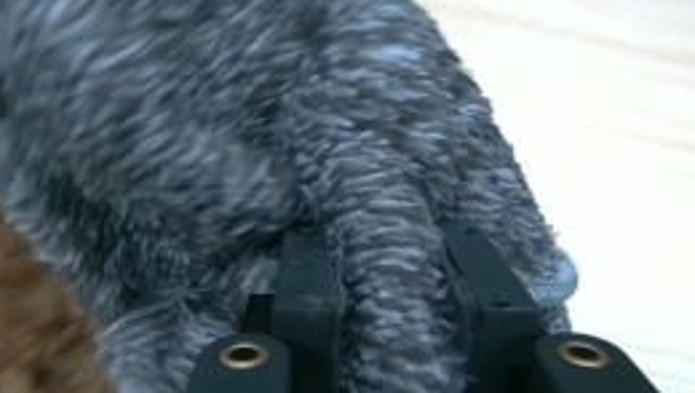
Where along the depth axis is the surface at x=469, y=159, counting from the camera? Reply in plain English. -> The camera is 10.3 cm from the surface at x=469, y=159.
4 cm: is the grey fur at x=391, y=306 farther than that from the camera? True or false? -> True
At what distance from the camera does the surface at x=316, y=110 appear? Reply in plain English. -> I'd estimate 9.7 cm.
What's the distance between the surface at x=455, y=306 and the grey fur at x=391, y=306? Reply in plain English. -> Best guess: 0.9 cm.
Using depth, how far is the surface at x=340, y=201 from the surface at x=469, y=159? Reply in plain English. -> It's about 2.6 cm.
